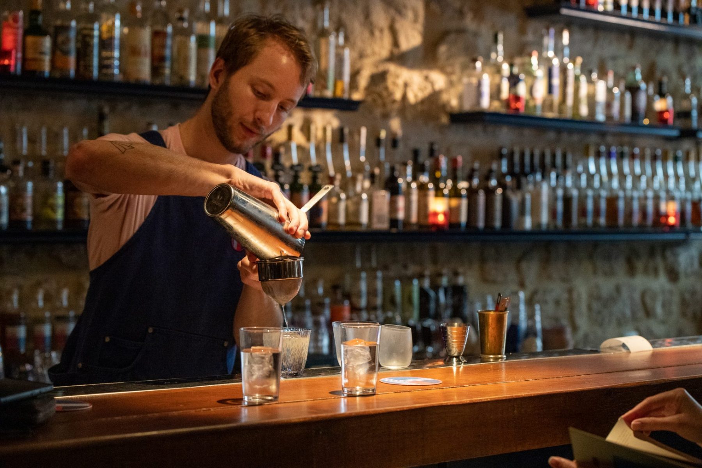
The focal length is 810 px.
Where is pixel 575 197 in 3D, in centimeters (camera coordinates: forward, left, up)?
(407, -113, 19)

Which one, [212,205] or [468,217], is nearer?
[212,205]

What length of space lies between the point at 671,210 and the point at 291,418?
3718mm

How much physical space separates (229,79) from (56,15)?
1.32 meters

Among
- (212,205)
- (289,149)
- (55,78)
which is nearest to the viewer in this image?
(212,205)

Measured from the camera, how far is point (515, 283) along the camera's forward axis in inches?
164

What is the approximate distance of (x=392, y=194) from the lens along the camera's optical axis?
3445 millimetres

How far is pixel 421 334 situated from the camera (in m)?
3.52

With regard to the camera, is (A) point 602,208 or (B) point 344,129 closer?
(B) point 344,129

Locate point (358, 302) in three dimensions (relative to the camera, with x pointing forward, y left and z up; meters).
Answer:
(3.50, -0.03, -0.29)

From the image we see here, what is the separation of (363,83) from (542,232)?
3.62ft

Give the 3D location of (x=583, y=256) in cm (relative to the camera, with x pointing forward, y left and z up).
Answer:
(443, -127, -12)

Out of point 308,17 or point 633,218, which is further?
point 633,218

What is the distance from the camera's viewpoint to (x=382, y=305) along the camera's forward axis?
3637 mm

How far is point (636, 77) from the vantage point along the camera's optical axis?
14.4 feet

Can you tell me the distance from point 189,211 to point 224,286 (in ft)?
0.66

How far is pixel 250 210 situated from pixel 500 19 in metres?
3.01

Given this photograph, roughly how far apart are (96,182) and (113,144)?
0.28 feet

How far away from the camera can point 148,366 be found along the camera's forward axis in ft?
6.21

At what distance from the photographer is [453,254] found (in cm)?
395

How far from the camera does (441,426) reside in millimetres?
1267

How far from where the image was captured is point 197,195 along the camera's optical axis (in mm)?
1543

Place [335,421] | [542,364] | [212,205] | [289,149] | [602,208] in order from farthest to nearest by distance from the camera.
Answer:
[602,208], [289,149], [542,364], [212,205], [335,421]
